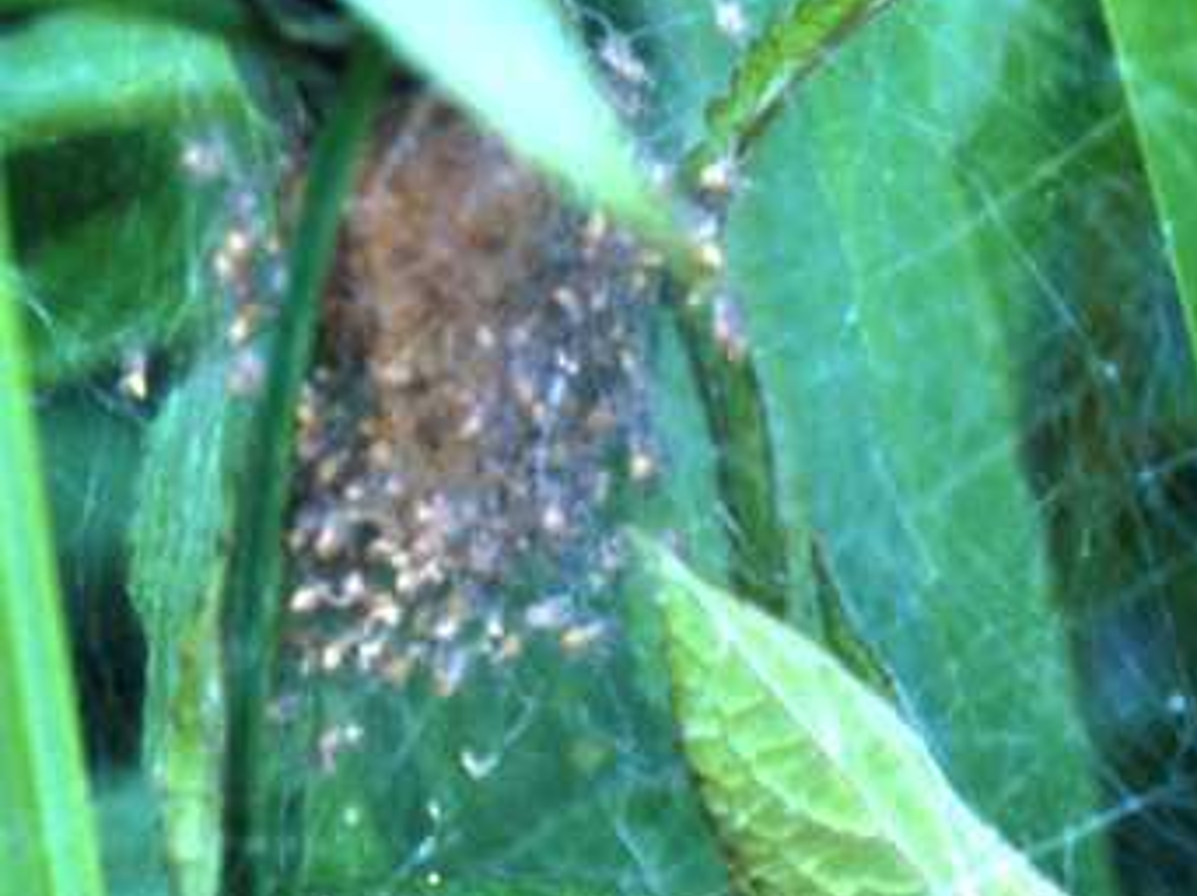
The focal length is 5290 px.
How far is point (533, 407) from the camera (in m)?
0.326
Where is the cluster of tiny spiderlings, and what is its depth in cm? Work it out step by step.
Pixel: (460, 407)
Endpoints: (446, 687), (467, 120)
Apparent span = √((467 − 446)² + (687 − 120)²) = 567 px
Physical span ≈ 3.5 cm
Distance from the camera = focal length × physical span ÷ apparent span = 5290 × 3.5 ÷ 567 = 32.7 cm
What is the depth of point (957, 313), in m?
0.343
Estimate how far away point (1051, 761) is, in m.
0.339
